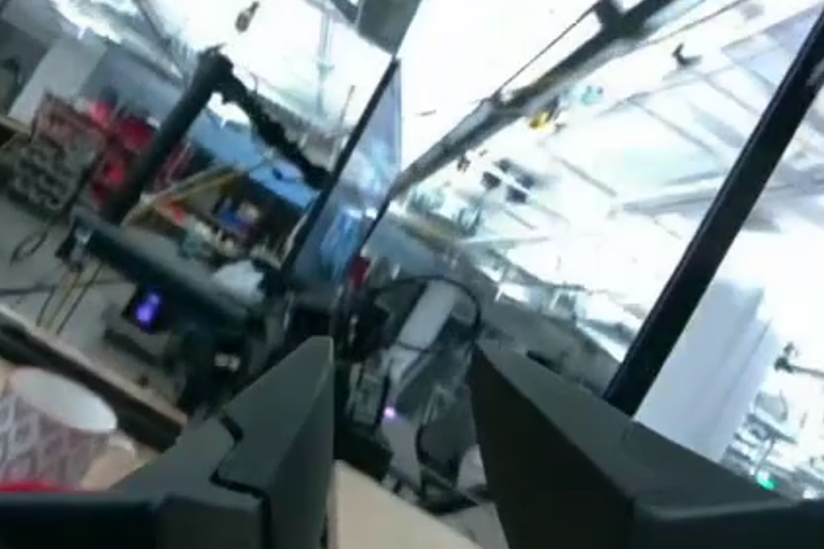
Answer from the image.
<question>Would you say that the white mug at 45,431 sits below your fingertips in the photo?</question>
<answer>yes</answer>
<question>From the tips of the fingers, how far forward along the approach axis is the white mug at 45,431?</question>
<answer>25.2 centimetres</answer>
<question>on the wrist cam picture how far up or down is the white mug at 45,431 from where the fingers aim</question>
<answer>down: 19.5 centimetres</answer>
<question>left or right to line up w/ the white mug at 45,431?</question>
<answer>left</answer>
